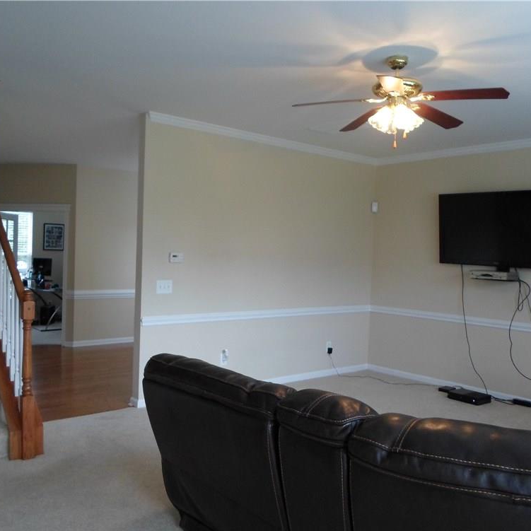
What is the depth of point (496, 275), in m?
5.377
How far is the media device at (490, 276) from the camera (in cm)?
542.0
